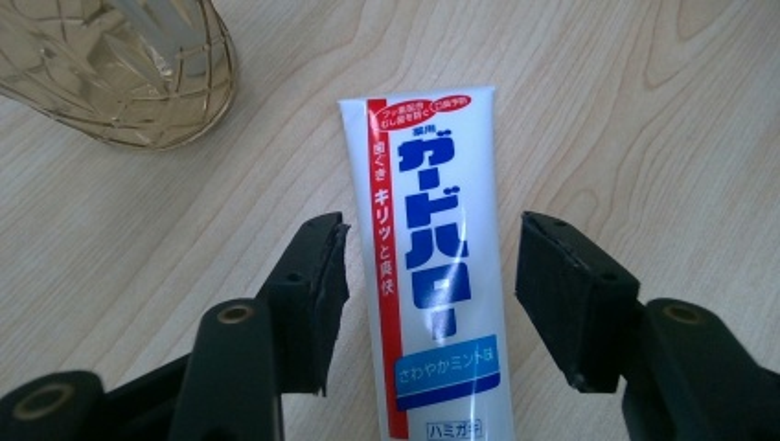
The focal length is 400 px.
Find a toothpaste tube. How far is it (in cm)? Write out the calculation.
Pixel: (418, 133)
Endpoints: (366, 272), (498, 263)
Span in the image = √((498 - 366)² + (272 - 263)²) = 132 px
True span ≈ 4.3 cm
Distance = focal length · true span / span in the image = 400 · 4.3 / 132 = 13.0 cm
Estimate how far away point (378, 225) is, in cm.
13.3
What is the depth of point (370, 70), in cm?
17.0
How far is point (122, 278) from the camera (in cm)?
15.6
